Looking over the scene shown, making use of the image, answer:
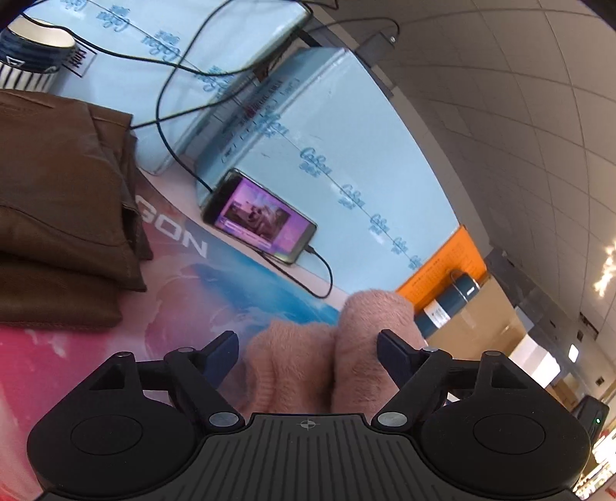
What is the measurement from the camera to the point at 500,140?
250.2cm

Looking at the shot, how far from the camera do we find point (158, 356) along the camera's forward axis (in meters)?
0.144

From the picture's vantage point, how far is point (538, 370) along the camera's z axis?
0.563m

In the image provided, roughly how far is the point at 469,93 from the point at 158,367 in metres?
3.365

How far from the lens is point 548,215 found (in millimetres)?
2634

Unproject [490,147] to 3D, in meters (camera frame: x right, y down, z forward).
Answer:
(2.247, -1.449, 2.830)

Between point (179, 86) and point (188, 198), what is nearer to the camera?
point (179, 86)

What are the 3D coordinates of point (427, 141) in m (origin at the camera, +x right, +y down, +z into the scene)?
(1.916, -1.994, 4.076)

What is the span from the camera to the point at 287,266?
1.372 ft

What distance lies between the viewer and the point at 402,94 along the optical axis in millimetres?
3628

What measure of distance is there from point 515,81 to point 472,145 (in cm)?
174.5

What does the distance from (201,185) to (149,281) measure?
217 millimetres

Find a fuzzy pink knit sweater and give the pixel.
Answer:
[347, 347]

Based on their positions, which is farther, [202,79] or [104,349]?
[202,79]

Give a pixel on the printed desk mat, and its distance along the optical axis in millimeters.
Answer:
(270, 293), 315 millimeters

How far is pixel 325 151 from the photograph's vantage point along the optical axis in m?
0.351

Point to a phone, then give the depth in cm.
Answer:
(262, 218), 36.4 cm

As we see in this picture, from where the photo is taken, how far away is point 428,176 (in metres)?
0.447

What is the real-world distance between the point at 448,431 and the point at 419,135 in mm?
4796

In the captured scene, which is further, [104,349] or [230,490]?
[104,349]

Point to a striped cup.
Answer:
(31,54)
